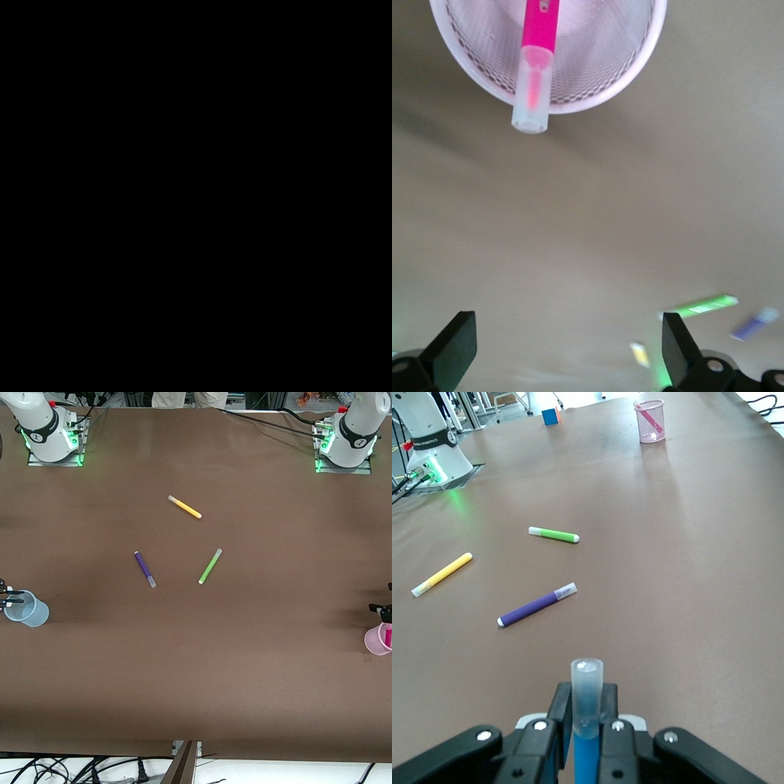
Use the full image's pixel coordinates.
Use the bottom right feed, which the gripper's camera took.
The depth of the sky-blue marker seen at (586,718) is 0.15 m.
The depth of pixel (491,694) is 0.41 m.
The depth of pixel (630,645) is 0.41 m.
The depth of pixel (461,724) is 0.38 m.
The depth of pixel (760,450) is 0.74 m.
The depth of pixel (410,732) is 0.39 m.
